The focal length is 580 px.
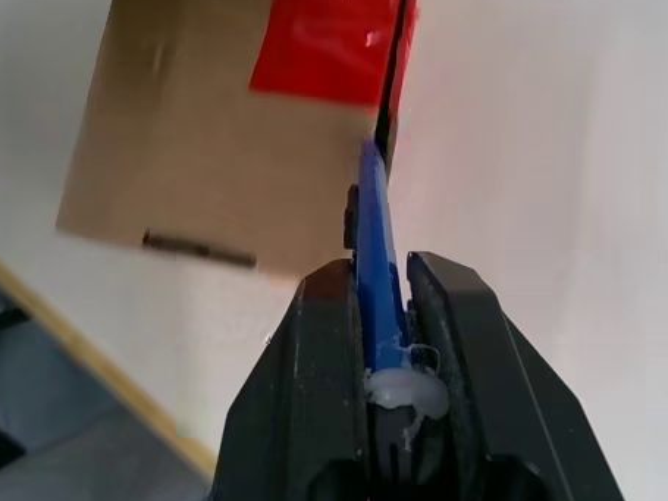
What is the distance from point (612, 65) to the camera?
222mm

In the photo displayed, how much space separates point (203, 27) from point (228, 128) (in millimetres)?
30

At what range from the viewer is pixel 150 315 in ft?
0.76

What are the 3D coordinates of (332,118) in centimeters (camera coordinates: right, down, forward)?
(0.0, -3.6, 15.6)

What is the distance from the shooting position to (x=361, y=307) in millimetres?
80

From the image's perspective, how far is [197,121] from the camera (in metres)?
0.16

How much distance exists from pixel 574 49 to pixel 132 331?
0.21 m

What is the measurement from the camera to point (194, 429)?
0.23 m

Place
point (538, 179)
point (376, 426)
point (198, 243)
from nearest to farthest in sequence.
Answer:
point (376, 426)
point (198, 243)
point (538, 179)

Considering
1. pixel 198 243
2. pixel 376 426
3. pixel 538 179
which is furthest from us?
pixel 538 179

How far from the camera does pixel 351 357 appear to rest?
0.07 metres

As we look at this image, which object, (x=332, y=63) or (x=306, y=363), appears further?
(x=332, y=63)

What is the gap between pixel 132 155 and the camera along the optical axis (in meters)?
0.16

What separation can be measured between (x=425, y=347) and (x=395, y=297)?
0.01 m

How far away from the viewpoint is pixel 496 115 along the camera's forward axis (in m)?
0.22

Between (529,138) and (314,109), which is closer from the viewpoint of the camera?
(314,109)

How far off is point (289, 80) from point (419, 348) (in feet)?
0.35

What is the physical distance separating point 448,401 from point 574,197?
17.7 cm

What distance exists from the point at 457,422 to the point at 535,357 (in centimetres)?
1.3

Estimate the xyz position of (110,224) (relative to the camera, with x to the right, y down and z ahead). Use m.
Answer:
(-0.060, -0.007, 0.158)

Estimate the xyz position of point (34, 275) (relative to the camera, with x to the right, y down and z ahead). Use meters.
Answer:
(-0.121, 0.010, 0.237)

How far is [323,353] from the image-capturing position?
68mm

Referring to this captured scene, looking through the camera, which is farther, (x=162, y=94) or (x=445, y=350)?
(x=162, y=94)
